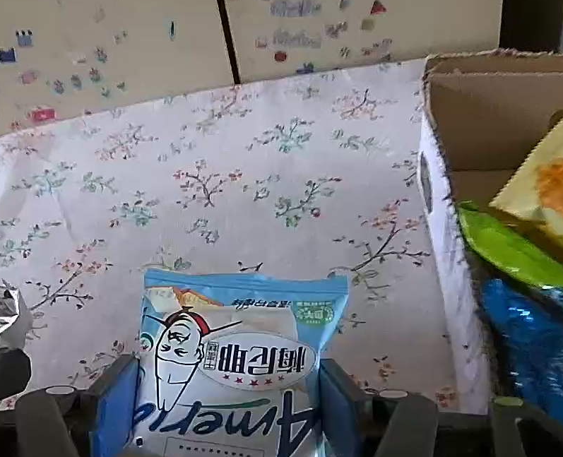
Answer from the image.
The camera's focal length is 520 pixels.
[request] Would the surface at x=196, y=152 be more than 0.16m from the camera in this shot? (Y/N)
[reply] Y
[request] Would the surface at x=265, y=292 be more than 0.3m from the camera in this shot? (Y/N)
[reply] N
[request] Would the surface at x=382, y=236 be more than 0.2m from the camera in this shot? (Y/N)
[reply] Y
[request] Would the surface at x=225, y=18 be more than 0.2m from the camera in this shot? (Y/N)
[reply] Y
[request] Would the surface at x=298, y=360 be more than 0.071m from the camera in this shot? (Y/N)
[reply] Y
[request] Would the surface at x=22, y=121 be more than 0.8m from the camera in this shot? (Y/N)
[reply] N
